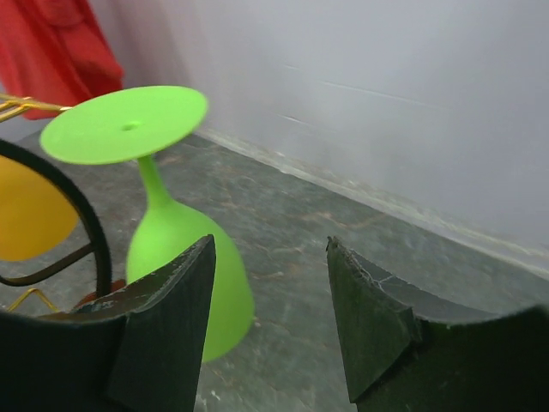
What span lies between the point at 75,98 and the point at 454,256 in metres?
0.542

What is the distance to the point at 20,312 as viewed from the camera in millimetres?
381

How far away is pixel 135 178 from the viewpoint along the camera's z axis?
0.535m

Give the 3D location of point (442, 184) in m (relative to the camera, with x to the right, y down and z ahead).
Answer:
(0.185, -0.025, 0.368)

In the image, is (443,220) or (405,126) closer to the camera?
(405,126)

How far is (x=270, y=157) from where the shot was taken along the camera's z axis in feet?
1.686

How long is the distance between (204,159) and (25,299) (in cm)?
30.6

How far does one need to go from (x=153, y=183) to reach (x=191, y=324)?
3.83 inches

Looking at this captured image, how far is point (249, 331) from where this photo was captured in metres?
0.340

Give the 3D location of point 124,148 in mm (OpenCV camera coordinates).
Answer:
(-61, -24, 136)

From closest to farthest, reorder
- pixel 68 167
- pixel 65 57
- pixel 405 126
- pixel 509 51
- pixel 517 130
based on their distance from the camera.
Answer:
pixel 509 51 → pixel 517 130 → pixel 405 126 → pixel 65 57 → pixel 68 167

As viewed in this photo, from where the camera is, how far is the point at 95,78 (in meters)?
0.476

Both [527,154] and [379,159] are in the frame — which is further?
[379,159]

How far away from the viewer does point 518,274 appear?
1.167 feet

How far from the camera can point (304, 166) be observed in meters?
0.481

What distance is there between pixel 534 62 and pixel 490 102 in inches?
1.63

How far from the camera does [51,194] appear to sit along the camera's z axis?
1.030 feet

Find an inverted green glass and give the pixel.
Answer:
(171, 232)
